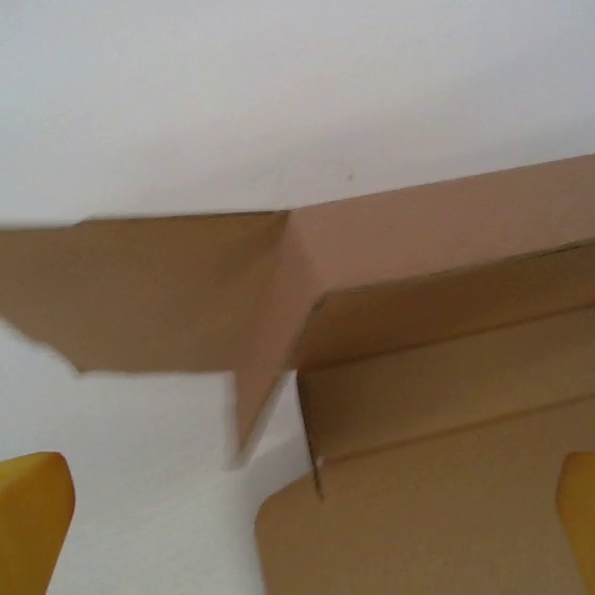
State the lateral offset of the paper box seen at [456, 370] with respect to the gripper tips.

2.4 in right

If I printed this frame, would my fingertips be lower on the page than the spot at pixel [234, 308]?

yes

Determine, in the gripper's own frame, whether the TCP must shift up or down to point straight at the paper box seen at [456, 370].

down

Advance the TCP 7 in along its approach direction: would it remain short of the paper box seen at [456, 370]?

no

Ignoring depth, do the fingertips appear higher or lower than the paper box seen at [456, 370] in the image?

lower

